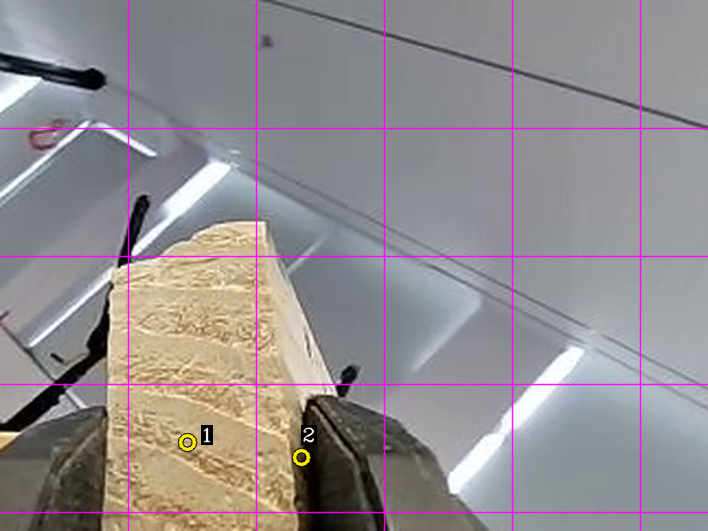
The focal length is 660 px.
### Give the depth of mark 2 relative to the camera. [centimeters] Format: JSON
{"result_cm": 8.5}

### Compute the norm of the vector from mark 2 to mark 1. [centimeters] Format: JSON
{"result_cm": 1.5}

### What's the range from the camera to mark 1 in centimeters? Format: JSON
{"result_cm": 8.4}

